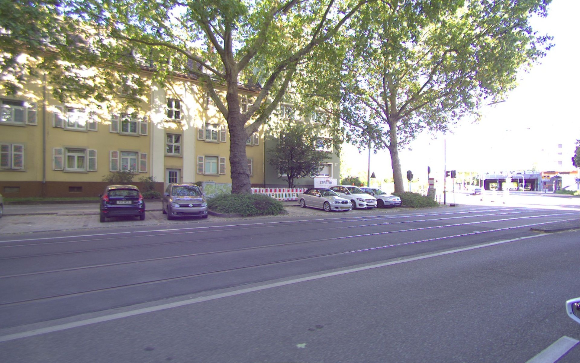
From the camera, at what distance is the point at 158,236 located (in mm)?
8262

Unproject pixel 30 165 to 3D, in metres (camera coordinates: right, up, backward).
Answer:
(-18.18, 1.22, -20.61)

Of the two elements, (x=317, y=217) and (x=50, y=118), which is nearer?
(x=317, y=217)

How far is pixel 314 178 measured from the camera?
32.1m

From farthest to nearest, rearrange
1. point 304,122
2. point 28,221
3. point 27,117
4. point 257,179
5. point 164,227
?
point 304,122, point 257,179, point 27,117, point 28,221, point 164,227

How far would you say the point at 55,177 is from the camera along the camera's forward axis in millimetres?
21340

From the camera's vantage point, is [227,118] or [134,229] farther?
[227,118]

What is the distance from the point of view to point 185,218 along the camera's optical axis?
526 inches

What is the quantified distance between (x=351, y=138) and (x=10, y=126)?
980 inches

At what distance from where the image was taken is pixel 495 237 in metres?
8.35

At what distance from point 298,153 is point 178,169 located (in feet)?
34.7

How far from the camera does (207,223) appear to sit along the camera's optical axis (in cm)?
1150

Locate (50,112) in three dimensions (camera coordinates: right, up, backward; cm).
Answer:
(-1720, 489, -2115)

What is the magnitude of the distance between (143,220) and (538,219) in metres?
17.1

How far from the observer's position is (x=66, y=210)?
1451cm

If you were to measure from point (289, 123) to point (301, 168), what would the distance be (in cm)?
484

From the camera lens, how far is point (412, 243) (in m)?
7.44

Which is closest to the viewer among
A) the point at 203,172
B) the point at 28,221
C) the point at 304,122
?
the point at 28,221

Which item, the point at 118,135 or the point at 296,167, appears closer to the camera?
the point at 118,135

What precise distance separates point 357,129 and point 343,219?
11.7 meters

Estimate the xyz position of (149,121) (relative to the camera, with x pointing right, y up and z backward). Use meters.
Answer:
(-11.80, 4.98, -24.67)

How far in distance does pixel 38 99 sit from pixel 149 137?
7.38 metres

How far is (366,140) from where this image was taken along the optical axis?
72.1 feet
